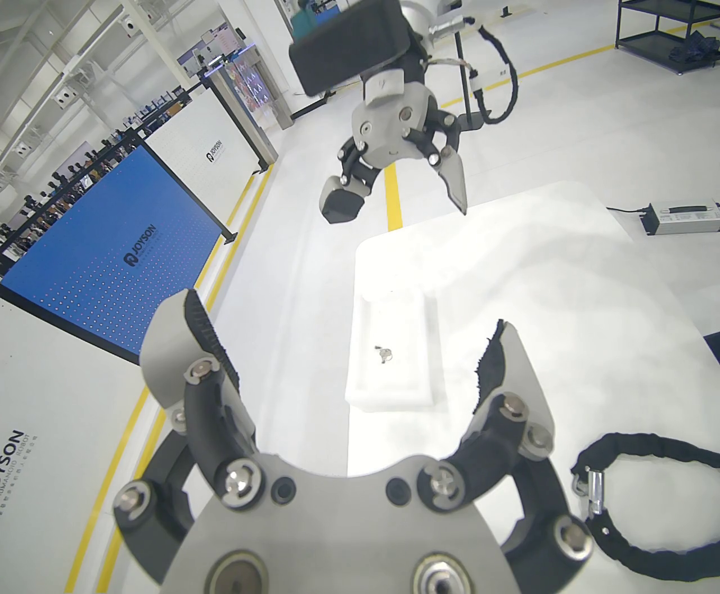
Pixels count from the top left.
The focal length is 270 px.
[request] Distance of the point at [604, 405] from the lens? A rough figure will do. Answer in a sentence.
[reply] From the look of it, the point at [604, 405] is 377 millimeters from the camera.
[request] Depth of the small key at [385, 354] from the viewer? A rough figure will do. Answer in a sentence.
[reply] The distance from the camera to the small key at [385, 354] is 567 millimeters.
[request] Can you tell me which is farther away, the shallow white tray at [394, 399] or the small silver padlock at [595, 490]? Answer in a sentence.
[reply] Depth comparison of the shallow white tray at [394, 399] and the small silver padlock at [595, 490]: the farther is the shallow white tray.
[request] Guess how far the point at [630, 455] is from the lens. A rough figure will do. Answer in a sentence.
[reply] The distance between the lens and the point at [630, 455] is 323 millimeters.
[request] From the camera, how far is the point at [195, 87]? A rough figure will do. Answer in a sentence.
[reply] Along the camera's viewing axis, the point at [195, 87] is 2736 millimeters out.
